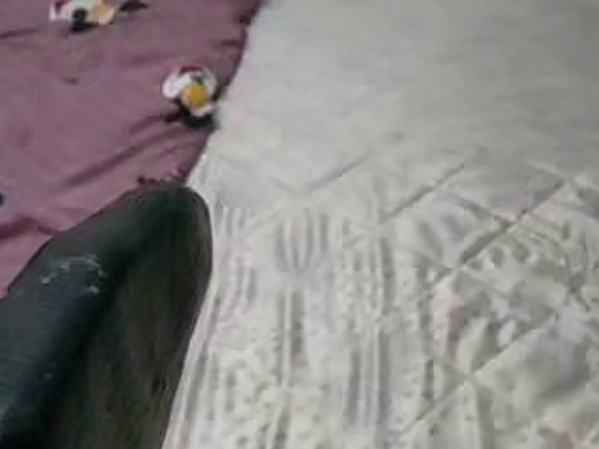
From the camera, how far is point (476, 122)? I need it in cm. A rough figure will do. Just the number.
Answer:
86
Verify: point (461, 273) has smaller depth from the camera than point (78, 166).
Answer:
Yes
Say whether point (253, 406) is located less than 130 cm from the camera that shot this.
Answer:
Yes
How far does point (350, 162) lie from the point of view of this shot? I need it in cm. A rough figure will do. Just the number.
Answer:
82
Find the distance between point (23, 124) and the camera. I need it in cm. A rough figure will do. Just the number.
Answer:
91
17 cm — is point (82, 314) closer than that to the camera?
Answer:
Yes
